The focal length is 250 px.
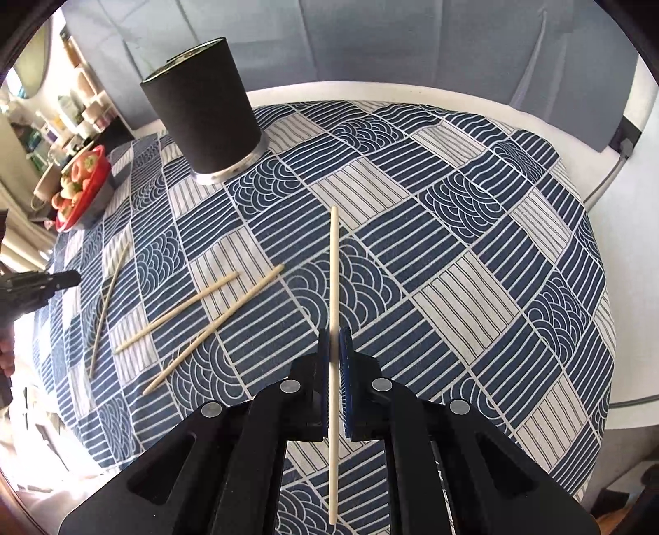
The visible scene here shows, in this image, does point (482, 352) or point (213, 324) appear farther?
point (213, 324)

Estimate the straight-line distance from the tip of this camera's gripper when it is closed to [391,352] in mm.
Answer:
68

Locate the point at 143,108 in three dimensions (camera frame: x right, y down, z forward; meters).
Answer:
(-0.473, -0.422, 0.406)

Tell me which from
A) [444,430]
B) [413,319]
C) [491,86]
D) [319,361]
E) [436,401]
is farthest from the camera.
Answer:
[491,86]

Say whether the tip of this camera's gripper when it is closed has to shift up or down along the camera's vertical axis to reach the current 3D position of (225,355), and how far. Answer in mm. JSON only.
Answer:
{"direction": "down", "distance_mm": 31}

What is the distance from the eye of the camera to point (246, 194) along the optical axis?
257 mm

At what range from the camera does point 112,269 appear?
9.88 inches

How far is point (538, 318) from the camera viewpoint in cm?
16.3

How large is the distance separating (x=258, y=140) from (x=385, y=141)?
15.9cm

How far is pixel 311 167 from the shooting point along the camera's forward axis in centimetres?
26.4

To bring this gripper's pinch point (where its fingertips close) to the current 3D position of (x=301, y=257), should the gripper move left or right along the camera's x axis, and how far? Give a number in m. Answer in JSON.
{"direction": "left", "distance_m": 0.025}

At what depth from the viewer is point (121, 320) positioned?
218 mm

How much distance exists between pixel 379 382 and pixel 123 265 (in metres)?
0.338

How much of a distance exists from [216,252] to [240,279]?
0.044 m

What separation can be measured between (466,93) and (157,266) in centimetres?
51.5

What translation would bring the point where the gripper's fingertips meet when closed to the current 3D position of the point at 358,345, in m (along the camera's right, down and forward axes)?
(0.021, 0.016, 0.052)

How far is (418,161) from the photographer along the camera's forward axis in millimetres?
250

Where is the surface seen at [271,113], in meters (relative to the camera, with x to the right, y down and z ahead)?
(-0.089, -0.246, 0.327)

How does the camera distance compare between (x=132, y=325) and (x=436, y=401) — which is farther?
(x=132, y=325)

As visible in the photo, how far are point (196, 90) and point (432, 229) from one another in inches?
10.49

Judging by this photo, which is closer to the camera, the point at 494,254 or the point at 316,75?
the point at 494,254

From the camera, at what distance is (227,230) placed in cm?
24.1

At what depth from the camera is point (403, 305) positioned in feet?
0.618

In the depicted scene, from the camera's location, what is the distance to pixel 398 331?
0.594 feet

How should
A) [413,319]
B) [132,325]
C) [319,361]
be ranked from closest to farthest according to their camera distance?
[319,361], [413,319], [132,325]

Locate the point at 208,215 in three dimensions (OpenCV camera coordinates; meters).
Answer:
(-0.136, -0.066, 0.258)

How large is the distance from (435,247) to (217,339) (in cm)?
20.3
